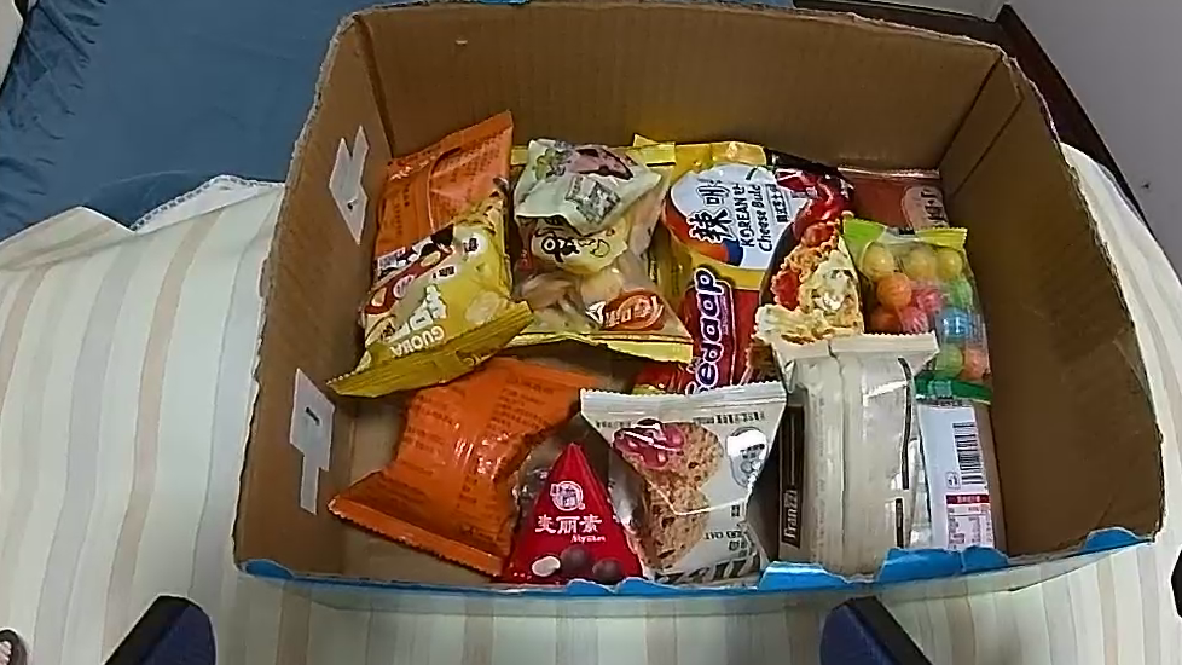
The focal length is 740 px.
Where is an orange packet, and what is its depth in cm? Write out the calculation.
Position in the image: (465, 457)
Edge pixels: (410, 547), (505, 358)
Size in pixels = √((505 - 410)² + (547 - 358)²) = 212 px
Actual size ≈ 8.8 cm
Depth = focal length · actual size / size in pixels = 740 · 8.8 / 212 = 30.7 cm
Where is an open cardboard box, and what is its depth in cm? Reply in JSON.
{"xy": [1064, 336], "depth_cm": 26.6}
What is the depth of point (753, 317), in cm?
31.4
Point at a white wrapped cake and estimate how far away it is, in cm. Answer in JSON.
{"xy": [852, 451], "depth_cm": 27.0}
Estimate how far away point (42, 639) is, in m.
0.300
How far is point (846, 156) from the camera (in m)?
0.376
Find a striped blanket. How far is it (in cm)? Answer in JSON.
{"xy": [48, 385], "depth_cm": 34.0}
